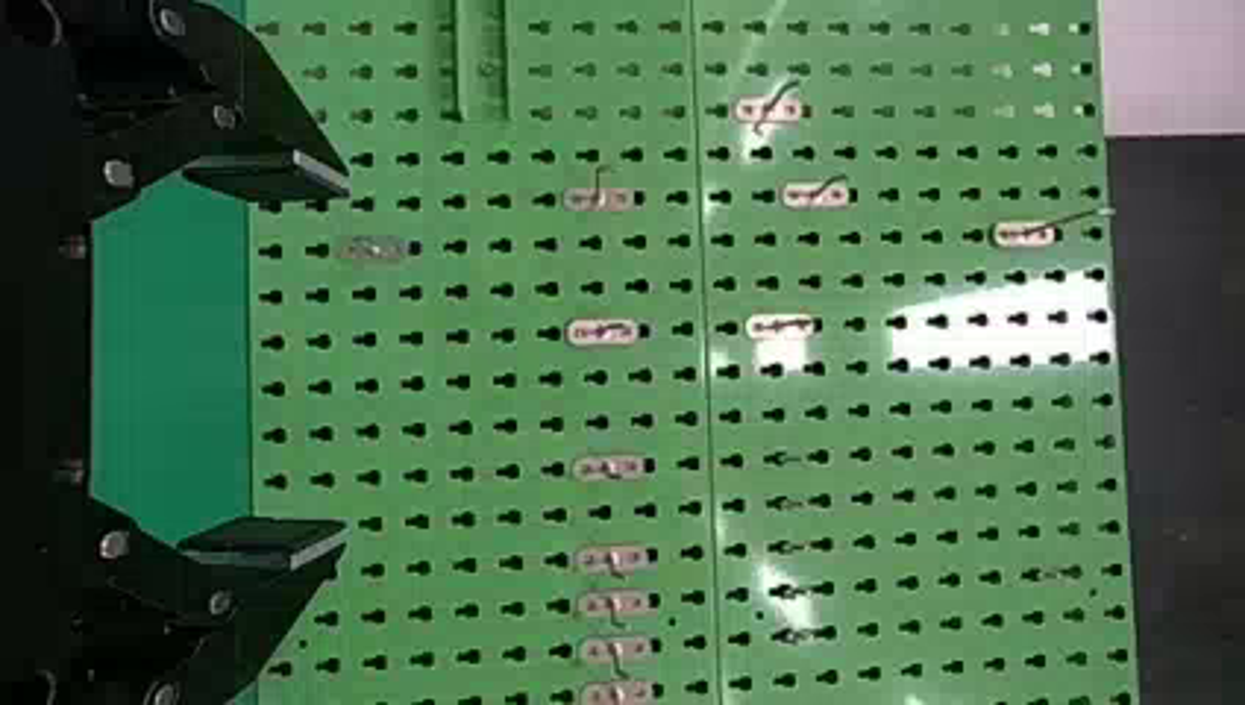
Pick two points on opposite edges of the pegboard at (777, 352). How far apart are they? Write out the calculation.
True size ≈ 111.5 cm
Edges: (253, 352), (1114, 352)
Apparent size = 1114 - 253 = 861 px
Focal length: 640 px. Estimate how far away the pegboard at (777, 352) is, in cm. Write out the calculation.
Depth = focal length × true size / apparent size = 640 × 111.5 / 861 = 82.9 cm
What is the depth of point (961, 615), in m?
0.80
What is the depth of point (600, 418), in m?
0.82
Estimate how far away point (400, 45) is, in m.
0.80
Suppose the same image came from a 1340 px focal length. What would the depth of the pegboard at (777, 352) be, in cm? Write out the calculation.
Depth = focal length × true size / apparent size = 1340 × 111.5 / 861 = 173.5 cm
